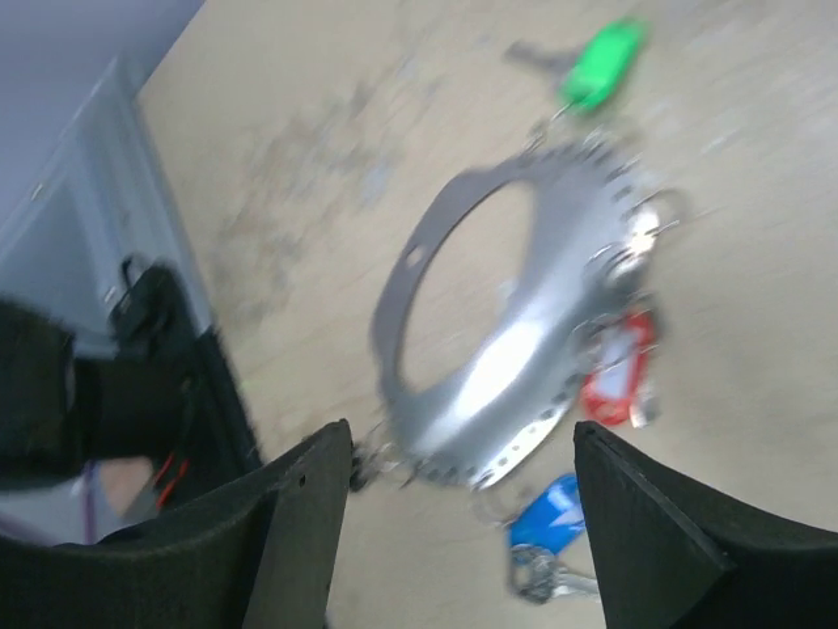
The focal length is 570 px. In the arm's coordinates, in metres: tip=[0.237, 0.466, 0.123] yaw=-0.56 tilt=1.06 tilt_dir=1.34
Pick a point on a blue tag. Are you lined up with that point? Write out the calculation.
Blue tag: pixel (546, 527)
Spot straight below the gripper: (589, 420)
Error right in the picture ≈ -0.020 m
Error up in the picture ≈ -0.045 m
Picture right, in the arm's axes = (cos(yaw), sin(yaw)) = (cos(-0.56), sin(-0.56)) = (0.847, -0.531)
Picture up, in the arm's axes = (-sin(yaw), cos(yaw)) = (0.531, 0.847)
Move = error right * picture right + error up * picture up = -0.020 * (0.847, -0.531) + (-0.045) * (0.531, 0.847) = (-0.041, -0.027) m
Target = tip + move = (0.237, 0.466) + (-0.041, -0.027) = (0.196, 0.439) m
Length of the move = sqrt((-0.041)^2 + (-0.027)^2) = 0.049 m
Lined up (within 0.02 m)? 0.049 >= 0.02, so no
